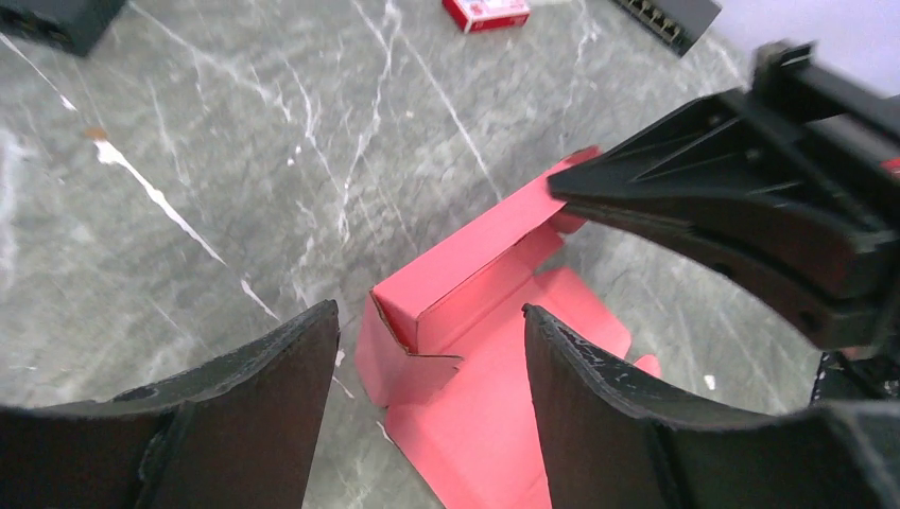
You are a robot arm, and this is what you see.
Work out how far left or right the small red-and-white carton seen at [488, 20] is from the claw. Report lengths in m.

The off-center distance of the small red-and-white carton seen at [488, 20] from the gripper centerline is 0.036 m to the right.

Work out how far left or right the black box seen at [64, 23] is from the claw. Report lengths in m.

The off-center distance of the black box seen at [64, 23] from the gripper centerline is 0.199 m to the left.

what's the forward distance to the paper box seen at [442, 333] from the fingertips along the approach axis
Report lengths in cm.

In the pointing direction, the distance still to close between the jaws and the paper box seen at [442, 333] is 4.7 cm.

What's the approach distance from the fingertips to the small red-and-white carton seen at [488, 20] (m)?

Moving straight along its axis, the tool tip reaches the level of the small red-and-white carton seen at [488, 20] after 0.317 m.

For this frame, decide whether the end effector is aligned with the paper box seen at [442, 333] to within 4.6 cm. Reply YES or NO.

NO.

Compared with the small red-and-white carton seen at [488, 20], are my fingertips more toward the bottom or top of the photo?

The fingertips are nearer the bottom of the photo than the small red-and-white carton seen at [488, 20].

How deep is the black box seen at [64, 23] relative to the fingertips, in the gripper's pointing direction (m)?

The black box seen at [64, 23] lies ahead of the gripper tips, along the gripper axis, by 0.165 m.

